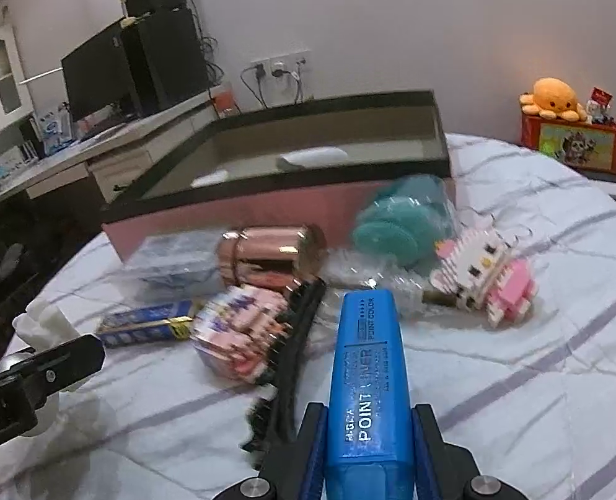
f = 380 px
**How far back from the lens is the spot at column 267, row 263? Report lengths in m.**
0.213 metres

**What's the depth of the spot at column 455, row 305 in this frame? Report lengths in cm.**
18.1 centimetres

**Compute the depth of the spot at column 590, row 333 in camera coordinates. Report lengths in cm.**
14.8 centimetres

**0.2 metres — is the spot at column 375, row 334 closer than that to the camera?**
yes

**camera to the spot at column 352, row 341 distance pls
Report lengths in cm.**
12.6 centimetres

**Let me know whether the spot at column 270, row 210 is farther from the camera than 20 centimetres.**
yes

